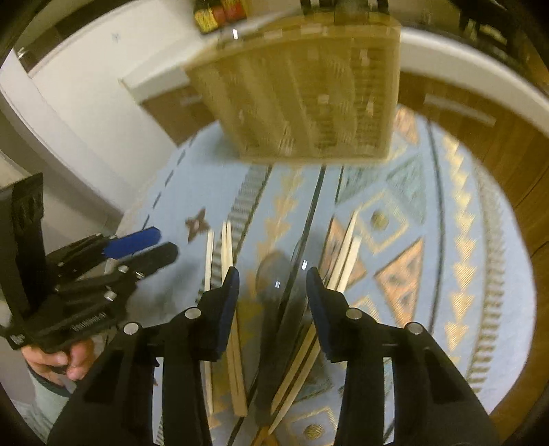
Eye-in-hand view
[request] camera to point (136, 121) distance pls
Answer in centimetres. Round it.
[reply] 41 cm
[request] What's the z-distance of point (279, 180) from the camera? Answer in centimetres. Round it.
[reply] 22 cm
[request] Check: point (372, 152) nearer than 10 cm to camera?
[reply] no
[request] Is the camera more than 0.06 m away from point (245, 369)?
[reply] yes
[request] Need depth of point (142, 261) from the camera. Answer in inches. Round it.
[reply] 5 in
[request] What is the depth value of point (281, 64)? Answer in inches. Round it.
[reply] 5 in
